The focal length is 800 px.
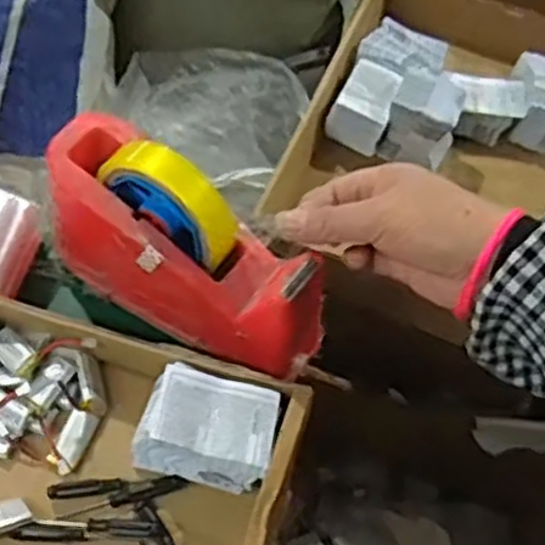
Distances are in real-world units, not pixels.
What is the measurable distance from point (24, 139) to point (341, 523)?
29.09 inches

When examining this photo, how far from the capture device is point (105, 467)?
0.513m

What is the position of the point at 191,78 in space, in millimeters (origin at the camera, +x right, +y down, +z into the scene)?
(-121, -279, 1202)

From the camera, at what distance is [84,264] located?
0.555 meters

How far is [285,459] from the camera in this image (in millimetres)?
468

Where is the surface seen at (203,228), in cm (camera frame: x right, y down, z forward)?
(-4.2, -2.6, 49.0)

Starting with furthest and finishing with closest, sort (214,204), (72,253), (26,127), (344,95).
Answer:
(26,127)
(344,95)
(72,253)
(214,204)

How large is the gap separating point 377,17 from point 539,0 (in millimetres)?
402

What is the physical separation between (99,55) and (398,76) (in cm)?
62.0

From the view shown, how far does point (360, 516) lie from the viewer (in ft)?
3.823

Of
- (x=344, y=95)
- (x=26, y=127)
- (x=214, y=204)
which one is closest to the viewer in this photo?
(x=214, y=204)

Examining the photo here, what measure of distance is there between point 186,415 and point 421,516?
637mm

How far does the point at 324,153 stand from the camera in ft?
2.806

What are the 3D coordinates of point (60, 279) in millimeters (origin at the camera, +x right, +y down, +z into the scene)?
(-157, 5, 585)

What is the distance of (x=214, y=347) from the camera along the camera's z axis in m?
0.543

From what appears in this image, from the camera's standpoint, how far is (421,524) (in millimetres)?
1023

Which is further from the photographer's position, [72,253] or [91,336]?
[72,253]

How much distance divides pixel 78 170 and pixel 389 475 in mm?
848

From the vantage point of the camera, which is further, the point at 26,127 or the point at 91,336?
the point at 26,127

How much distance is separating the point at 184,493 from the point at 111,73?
98.1 cm

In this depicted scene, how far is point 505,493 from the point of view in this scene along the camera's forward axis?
1188mm

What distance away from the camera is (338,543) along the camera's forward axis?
109.7cm
